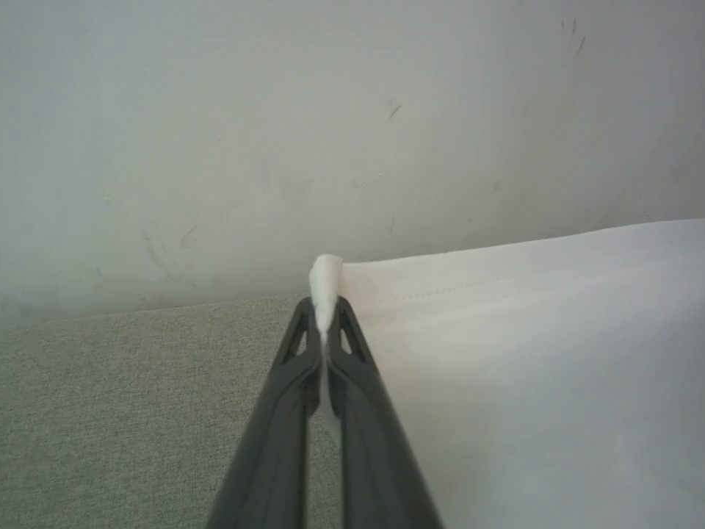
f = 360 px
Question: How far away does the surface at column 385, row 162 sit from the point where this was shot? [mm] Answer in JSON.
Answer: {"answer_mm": 356}

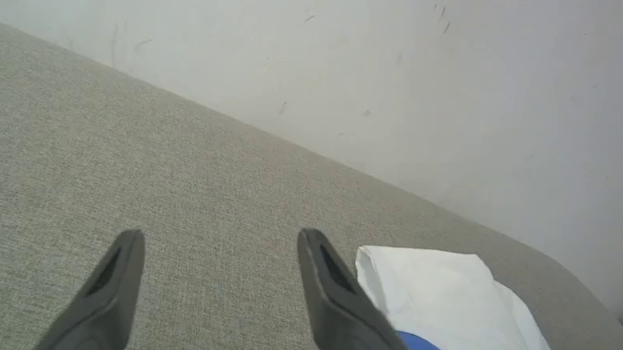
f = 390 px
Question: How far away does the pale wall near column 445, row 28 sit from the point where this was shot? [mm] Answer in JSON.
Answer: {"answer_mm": 594}

